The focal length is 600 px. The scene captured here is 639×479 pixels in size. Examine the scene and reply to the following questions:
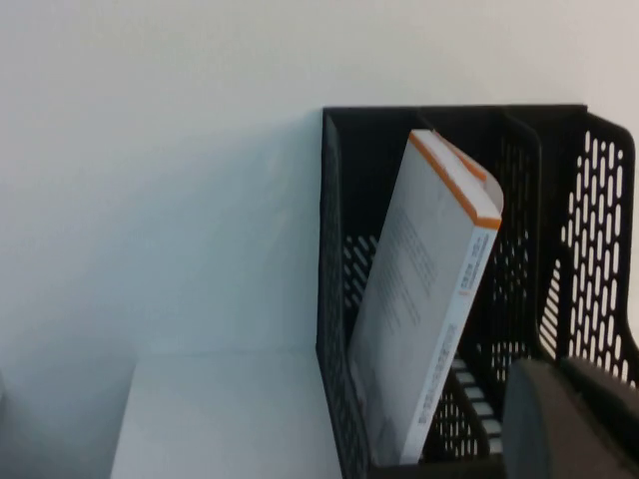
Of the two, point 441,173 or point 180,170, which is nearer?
point 441,173

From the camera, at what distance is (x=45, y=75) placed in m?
0.49

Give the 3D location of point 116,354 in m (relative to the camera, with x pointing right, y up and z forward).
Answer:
(-0.205, -0.111, 0.625)

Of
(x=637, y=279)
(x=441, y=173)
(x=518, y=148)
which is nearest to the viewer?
(x=441, y=173)

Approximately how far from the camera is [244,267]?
60.3 cm

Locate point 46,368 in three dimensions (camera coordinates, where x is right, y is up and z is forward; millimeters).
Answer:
(-274, -123, 619)

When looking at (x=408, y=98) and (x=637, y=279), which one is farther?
(x=637, y=279)

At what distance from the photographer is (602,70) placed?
559 millimetres

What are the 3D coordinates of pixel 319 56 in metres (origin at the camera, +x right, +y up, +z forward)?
(0.004, 0.164, 0.516)

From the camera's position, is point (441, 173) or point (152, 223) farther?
point (152, 223)

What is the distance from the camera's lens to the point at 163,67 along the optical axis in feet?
1.64

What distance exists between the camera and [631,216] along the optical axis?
497 millimetres

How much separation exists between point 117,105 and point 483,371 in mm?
416

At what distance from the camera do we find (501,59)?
542 millimetres

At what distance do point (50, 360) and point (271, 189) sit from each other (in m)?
0.29

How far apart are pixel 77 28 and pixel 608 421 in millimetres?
493

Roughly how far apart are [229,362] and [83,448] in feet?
0.65

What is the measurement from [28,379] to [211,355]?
0.603ft

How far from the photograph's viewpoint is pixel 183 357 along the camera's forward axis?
64.4 cm

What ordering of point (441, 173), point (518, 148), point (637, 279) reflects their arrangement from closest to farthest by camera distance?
1. point (441, 173)
2. point (518, 148)
3. point (637, 279)

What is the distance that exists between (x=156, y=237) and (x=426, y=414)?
307 millimetres

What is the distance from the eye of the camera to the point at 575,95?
568mm

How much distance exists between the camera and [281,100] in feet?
1.74
